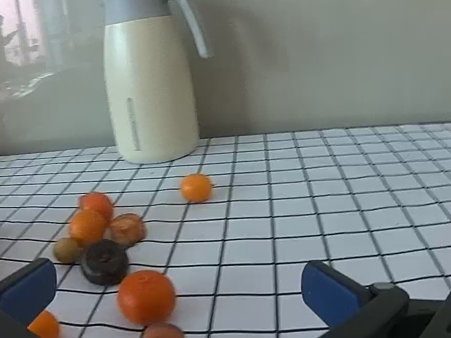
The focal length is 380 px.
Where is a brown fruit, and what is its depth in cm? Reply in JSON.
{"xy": [128, 230], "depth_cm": 36.3}
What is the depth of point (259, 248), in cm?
33.3
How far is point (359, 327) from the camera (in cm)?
6.8
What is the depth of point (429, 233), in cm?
29.6
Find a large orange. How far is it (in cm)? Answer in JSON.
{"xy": [145, 297], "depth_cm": 24.9}
